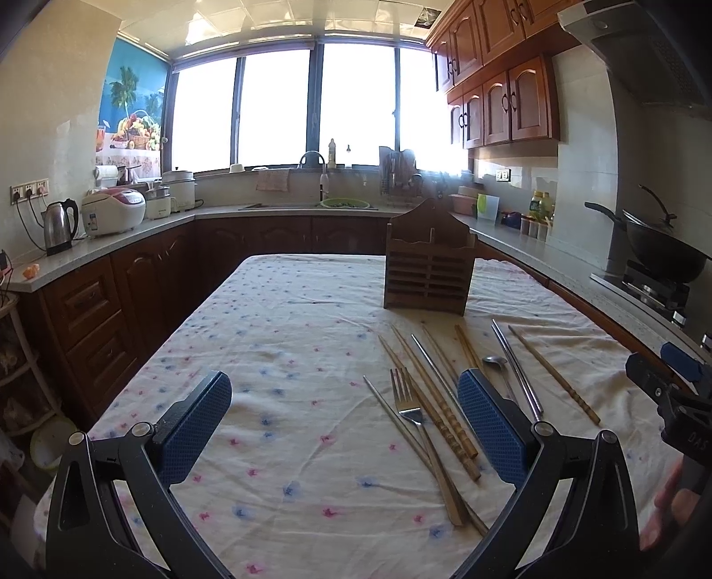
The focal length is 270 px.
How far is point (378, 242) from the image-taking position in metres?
1.50

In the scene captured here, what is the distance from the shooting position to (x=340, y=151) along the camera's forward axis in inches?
74.09

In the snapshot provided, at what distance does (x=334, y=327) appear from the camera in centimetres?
39.2

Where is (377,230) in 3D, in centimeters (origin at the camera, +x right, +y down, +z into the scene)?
(19.1, -33.6, 147.5)

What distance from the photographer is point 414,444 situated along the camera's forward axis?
0.671 ft

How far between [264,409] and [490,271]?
666mm

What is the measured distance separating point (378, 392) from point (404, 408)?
0.03 m

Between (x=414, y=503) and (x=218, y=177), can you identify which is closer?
(x=414, y=503)

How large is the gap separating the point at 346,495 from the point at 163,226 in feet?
4.57

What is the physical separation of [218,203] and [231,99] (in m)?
0.94

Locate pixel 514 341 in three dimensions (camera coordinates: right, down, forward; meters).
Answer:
(0.260, 0.074, 0.354)

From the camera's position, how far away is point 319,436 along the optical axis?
8.38 inches

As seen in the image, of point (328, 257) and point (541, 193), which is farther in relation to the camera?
point (541, 193)

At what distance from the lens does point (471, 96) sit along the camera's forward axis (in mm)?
1306

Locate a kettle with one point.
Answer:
[60,225]

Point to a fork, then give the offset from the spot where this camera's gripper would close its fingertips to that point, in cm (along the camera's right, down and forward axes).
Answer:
[412, 414], offset (6.6, 8.1, 10.7)

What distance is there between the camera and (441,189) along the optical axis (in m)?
1.74

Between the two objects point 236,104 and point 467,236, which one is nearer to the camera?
point 467,236

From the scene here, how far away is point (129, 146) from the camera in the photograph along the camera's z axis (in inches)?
53.18
